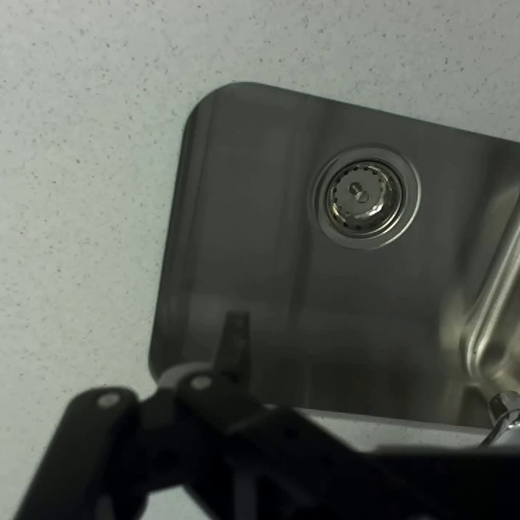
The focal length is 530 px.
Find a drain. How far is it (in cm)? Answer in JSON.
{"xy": [367, 186], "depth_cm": 56.8}
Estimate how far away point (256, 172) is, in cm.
51.7
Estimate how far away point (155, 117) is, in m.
0.35
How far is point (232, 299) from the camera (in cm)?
57.7
